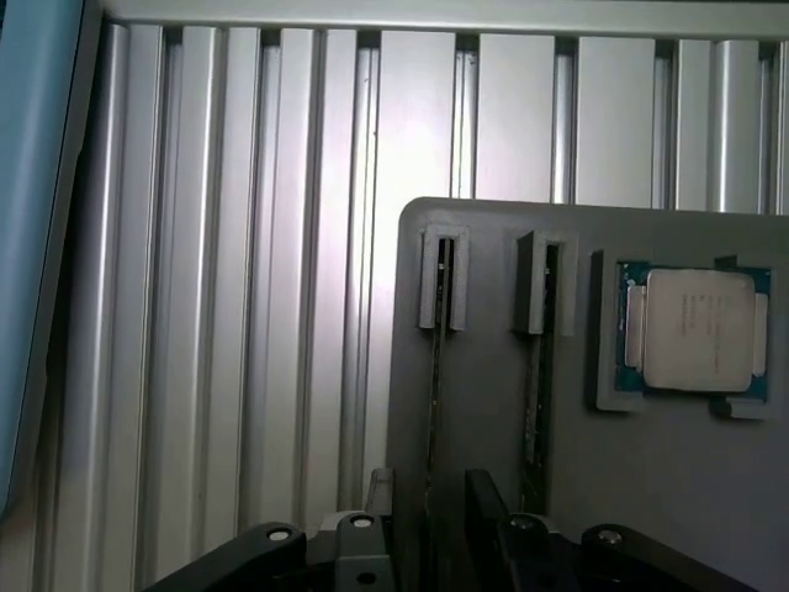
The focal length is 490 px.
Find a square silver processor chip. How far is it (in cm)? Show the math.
Position in the image: (697, 336)
Opposite edges: (695, 389), (701, 270)
Size in the image = √((701 − 695)² + (389 − 270)²) = 119 px
Real size ≈ 4.2 cm
Depth = focal length × real size ÷ size in the image = 490 × 4.2 ÷ 119 = 17.3 cm
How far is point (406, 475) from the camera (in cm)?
18.3
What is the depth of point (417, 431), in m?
0.183
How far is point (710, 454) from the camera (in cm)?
17.9
